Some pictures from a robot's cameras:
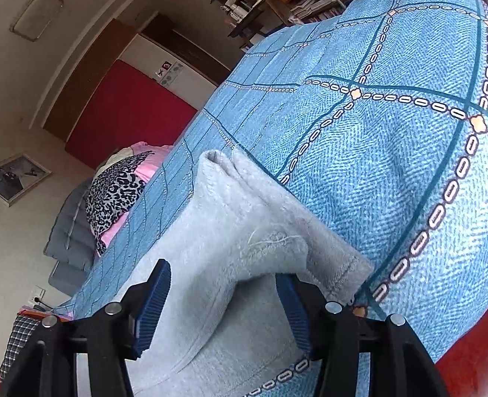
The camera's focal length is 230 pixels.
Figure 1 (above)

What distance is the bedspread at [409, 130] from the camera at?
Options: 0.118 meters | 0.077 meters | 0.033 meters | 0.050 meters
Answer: 0.118 meters
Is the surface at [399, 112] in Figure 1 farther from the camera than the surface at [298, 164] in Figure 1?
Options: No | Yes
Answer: No
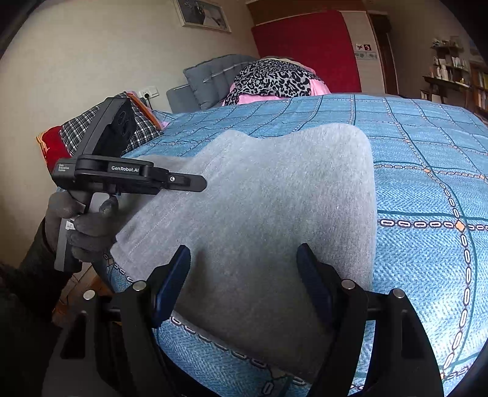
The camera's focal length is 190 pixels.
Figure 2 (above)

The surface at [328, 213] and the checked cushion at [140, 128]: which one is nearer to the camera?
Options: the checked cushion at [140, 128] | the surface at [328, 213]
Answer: the surface at [328, 213]
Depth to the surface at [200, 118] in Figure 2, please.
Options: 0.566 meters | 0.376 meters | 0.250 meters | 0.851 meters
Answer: 0.851 meters
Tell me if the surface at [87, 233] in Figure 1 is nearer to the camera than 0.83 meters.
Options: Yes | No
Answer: No
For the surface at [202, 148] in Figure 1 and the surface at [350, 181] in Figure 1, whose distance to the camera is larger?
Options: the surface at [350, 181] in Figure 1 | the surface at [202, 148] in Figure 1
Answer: the surface at [202, 148] in Figure 1
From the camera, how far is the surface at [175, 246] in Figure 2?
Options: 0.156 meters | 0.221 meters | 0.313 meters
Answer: 0.156 meters
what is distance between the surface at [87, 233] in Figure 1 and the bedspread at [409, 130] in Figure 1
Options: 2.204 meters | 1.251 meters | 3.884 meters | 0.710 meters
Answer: 2.204 meters
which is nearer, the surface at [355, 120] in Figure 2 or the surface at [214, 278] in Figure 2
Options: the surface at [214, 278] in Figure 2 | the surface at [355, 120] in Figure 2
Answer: the surface at [214, 278] in Figure 2
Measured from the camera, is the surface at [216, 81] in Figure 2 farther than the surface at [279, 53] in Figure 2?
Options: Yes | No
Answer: No
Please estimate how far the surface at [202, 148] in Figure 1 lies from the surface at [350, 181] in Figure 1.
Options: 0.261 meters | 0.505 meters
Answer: 0.505 meters
